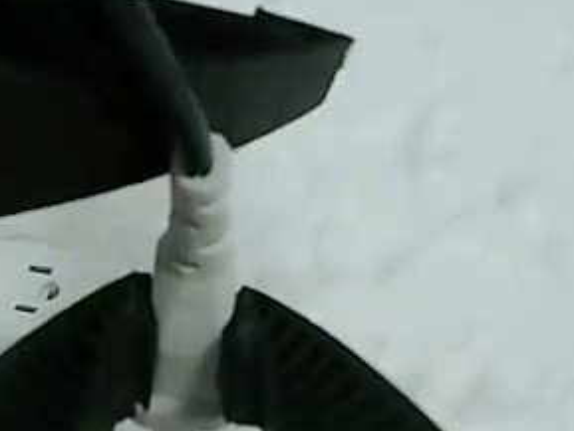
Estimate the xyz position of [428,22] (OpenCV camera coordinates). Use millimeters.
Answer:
(48, -66, 313)

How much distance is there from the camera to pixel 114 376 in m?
0.117

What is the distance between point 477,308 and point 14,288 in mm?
132

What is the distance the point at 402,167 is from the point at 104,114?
19.1cm

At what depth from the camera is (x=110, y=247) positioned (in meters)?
0.270

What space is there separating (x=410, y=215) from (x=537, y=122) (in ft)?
0.170

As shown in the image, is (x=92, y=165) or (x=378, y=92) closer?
(x=92, y=165)

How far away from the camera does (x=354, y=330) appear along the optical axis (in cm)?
25.2

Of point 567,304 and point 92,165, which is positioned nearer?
point 92,165

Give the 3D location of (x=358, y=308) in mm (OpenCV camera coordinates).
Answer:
(20, 26, 256)

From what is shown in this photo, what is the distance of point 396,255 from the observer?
0.264 metres

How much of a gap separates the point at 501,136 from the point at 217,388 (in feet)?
0.587

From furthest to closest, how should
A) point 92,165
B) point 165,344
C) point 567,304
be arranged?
point 567,304 > point 165,344 > point 92,165

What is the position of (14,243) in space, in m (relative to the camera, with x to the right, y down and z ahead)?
(-0.084, 0.009, 0.272)

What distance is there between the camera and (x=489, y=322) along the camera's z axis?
0.823ft

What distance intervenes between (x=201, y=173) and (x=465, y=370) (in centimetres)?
15.2

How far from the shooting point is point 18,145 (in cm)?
9.1

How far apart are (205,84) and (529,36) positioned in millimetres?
220

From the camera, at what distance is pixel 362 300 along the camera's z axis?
25.7 cm

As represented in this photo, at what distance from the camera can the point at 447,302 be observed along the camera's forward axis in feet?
0.836

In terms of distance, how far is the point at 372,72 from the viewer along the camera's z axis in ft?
0.995

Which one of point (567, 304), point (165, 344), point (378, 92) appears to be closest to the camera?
point (165, 344)
